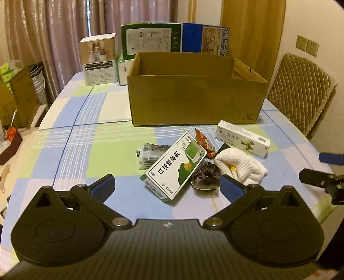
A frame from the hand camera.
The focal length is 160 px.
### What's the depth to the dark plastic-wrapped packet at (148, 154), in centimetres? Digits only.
29.1

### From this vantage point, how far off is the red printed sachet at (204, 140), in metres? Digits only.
0.303

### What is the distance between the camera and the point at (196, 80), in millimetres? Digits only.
314

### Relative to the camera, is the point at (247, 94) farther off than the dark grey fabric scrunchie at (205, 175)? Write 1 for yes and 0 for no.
1

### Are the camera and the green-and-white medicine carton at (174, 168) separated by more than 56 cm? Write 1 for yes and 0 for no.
0

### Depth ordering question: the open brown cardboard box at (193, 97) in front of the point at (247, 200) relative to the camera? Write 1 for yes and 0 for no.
0

